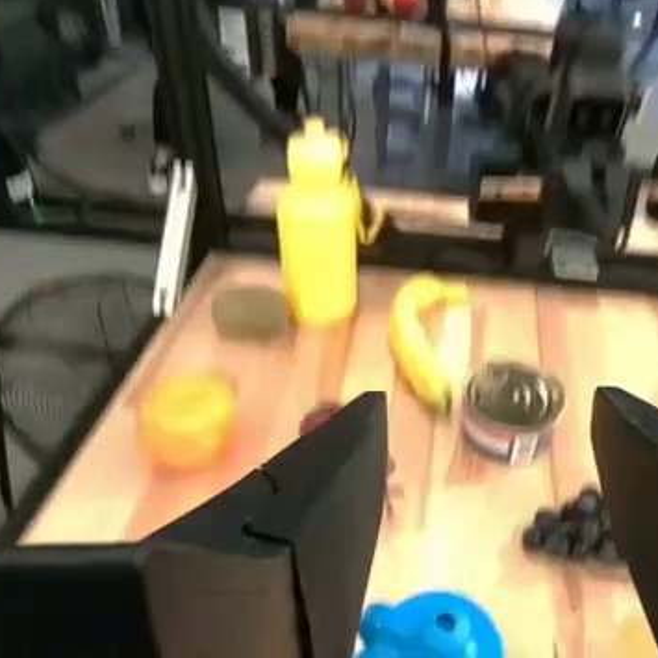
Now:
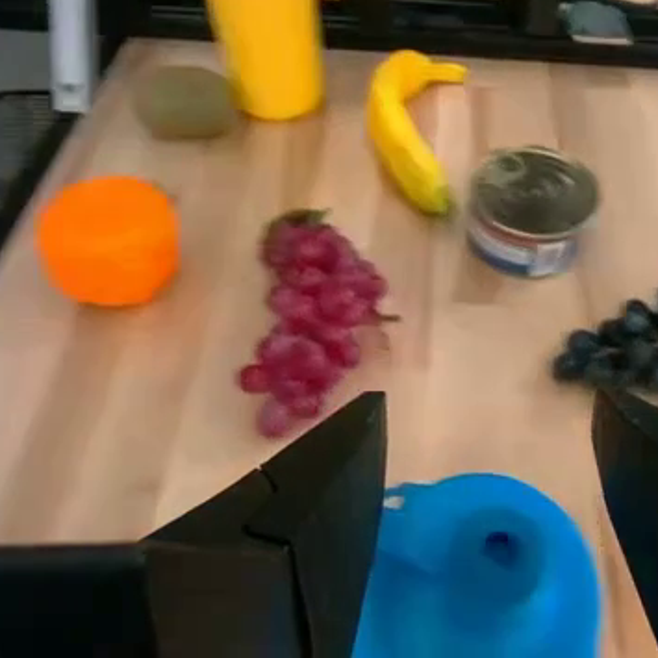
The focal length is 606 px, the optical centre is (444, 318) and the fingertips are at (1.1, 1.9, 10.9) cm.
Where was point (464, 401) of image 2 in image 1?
[449, 560]
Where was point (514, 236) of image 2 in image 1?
[498, 430]
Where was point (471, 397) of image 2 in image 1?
[456, 557]
